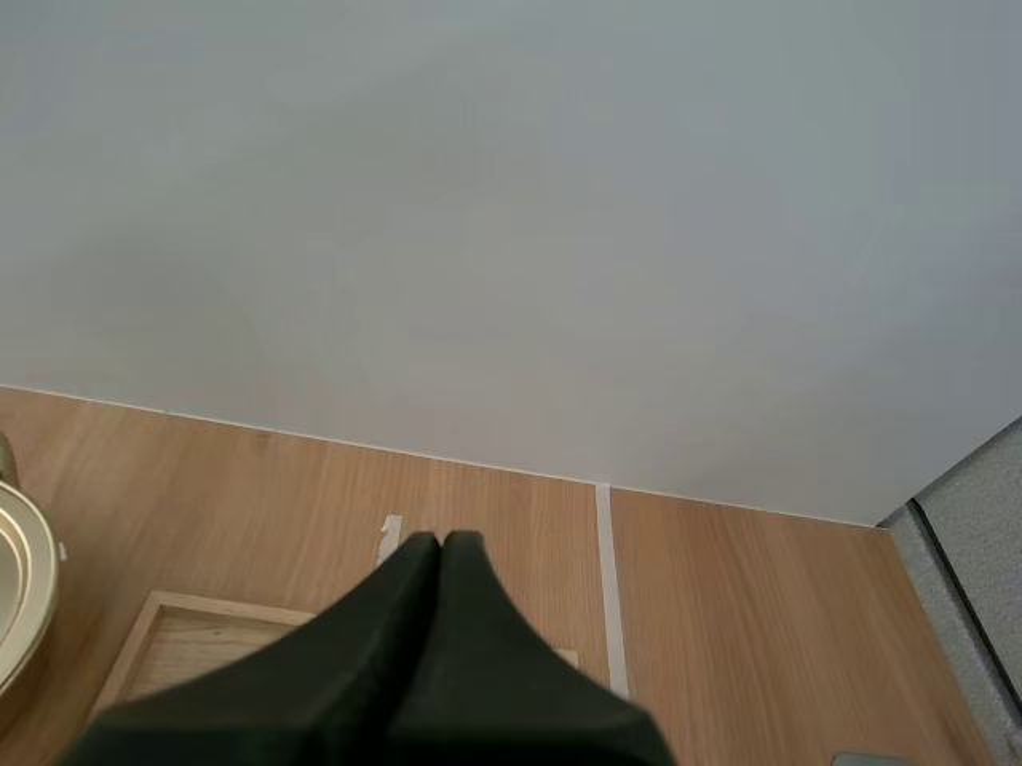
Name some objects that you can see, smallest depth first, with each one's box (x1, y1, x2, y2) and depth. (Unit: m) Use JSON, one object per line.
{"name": "gold metal pot", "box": [0, 432, 59, 731], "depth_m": 0.311}
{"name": "wooden tray", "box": [91, 590, 313, 717], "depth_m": 0.358}

